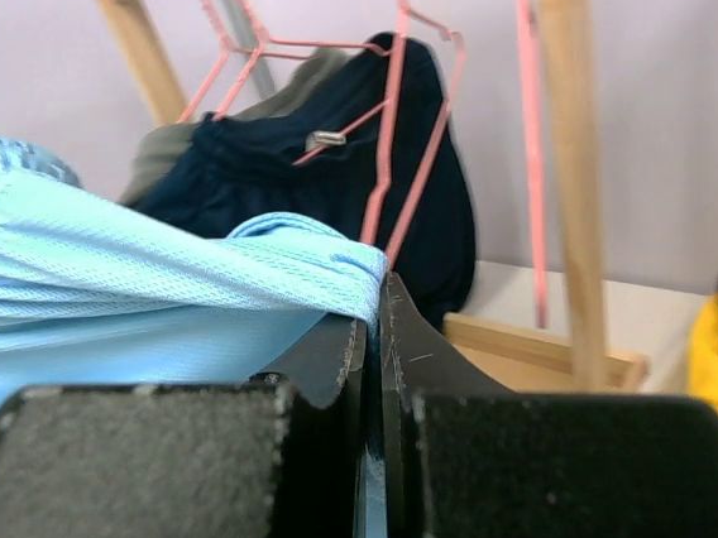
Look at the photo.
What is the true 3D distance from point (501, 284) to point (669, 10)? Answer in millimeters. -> About 456 mm, straight-line.
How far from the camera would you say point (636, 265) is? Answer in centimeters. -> Around 69.0 cm.
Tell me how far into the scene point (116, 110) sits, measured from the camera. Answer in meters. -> Looks like 0.799 m.
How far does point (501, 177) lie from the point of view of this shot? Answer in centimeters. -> The camera is 74.8 cm from point (501, 177).
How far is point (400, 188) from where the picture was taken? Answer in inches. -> The camera is 23.2 in from point (400, 188).
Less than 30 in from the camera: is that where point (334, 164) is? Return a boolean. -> true
